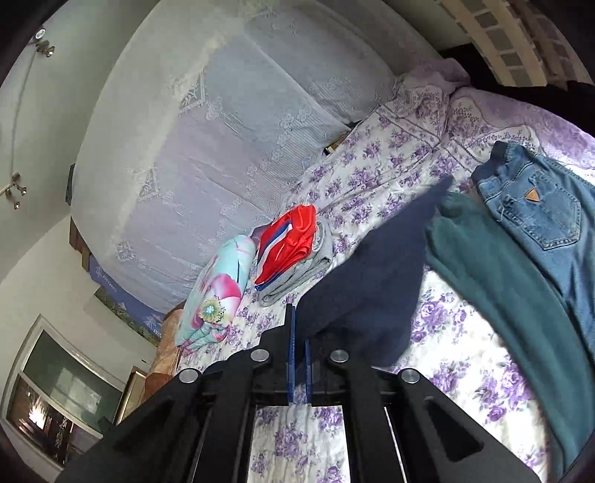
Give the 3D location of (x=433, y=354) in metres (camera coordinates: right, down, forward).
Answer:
(0.160, 0.120, 0.221)

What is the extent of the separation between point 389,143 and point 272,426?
707mm

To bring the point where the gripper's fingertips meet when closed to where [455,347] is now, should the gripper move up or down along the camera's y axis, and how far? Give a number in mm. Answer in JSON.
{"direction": "down", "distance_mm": 71}

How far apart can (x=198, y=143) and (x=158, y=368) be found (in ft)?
3.19

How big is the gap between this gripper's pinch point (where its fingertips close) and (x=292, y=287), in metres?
0.46

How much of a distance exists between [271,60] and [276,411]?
0.87 metres

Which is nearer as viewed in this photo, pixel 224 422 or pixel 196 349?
pixel 224 422

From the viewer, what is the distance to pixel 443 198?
1.065ft

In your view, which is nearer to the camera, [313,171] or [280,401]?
[280,401]

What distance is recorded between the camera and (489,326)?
7.10 inches

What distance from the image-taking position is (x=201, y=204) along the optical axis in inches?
34.37

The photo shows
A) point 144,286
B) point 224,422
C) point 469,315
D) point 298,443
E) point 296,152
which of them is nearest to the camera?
point 224,422

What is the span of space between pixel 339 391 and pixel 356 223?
502mm

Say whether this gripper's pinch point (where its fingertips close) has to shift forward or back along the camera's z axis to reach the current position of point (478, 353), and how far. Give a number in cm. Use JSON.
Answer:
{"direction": "forward", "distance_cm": 4.4}

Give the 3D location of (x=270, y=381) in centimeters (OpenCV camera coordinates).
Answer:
(-1.0, 4.4, 7.0)

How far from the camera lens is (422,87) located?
42.2cm

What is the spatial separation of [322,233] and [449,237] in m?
0.34

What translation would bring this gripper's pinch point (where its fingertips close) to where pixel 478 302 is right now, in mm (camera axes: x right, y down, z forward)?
(211, 21, 78)

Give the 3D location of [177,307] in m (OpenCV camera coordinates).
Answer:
(-0.679, 0.300, 1.138)

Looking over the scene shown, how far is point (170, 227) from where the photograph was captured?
0.93 m

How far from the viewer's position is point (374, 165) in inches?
22.23

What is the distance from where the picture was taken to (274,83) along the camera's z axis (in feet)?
1.79

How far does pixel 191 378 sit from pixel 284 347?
0.128 ft

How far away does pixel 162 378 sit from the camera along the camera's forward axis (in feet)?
2.52

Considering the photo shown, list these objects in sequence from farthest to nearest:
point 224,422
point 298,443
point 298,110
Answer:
point 298,110, point 298,443, point 224,422

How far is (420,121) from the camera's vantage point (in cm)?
46.7

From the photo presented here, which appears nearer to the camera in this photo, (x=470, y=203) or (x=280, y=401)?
(x=280, y=401)
